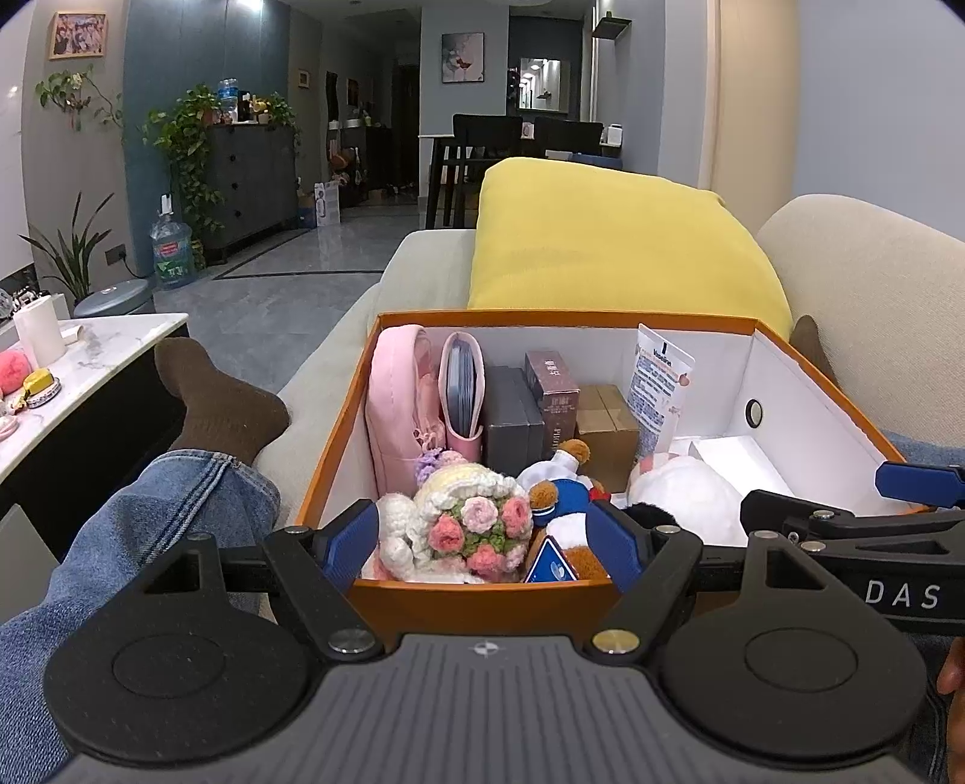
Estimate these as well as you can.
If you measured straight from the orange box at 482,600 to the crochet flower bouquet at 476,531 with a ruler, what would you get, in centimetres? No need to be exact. Around 7 cm, point to point.
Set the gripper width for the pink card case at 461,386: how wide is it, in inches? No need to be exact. The pink card case at 461,386: about 1 in.
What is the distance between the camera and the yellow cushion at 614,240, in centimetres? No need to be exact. I'd say 48 cm.
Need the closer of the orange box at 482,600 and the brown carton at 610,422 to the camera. The orange box is closer to the camera.
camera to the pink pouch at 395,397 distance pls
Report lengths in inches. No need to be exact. Somewhere near 9 in.
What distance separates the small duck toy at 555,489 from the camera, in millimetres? That's 225 mm.
